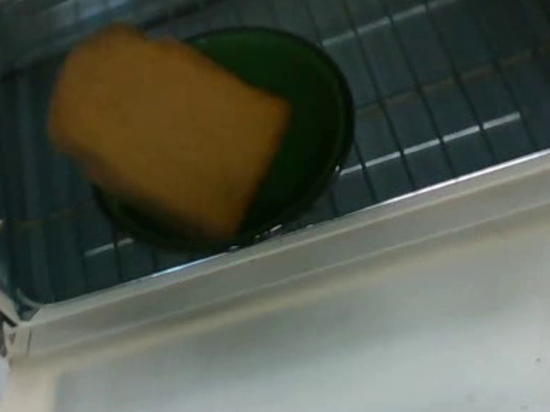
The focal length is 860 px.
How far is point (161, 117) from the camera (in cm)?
50.6
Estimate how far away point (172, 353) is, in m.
0.57
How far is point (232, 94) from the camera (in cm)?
52.1
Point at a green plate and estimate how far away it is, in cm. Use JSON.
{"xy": [272, 60], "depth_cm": 51.9}
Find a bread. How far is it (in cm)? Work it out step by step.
Location: (161, 125)
Edge pixels: (61, 70), (260, 181)
Span in pixels = sqrt((260 - 61)^2 + (181 - 70)^2) = 228 px
Physical span ≈ 13.2 cm
Distance = focal length * physical span / span in pixels = 860 * 13.2 / 228 = 49.8 cm
